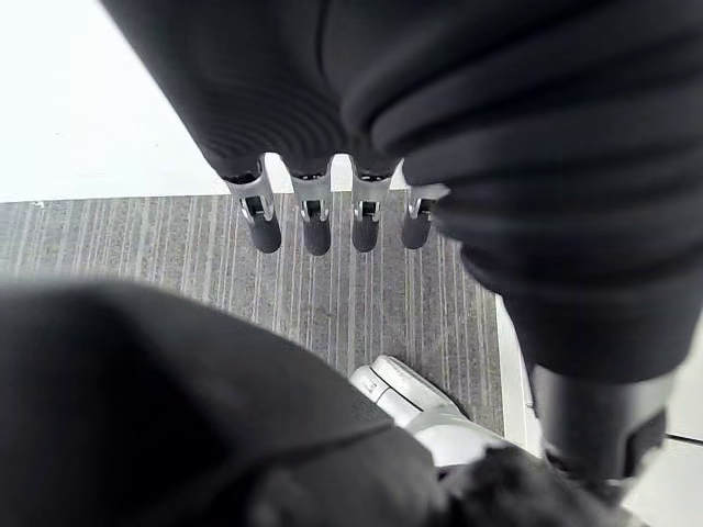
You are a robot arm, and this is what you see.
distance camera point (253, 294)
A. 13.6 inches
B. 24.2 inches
B
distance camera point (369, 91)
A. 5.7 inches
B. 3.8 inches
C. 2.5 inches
C
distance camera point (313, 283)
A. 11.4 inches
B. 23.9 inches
B
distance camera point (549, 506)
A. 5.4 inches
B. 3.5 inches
B
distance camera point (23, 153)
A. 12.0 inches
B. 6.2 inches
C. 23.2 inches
C
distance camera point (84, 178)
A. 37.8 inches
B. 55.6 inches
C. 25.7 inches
C
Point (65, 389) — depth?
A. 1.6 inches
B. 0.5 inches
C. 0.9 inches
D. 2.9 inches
D
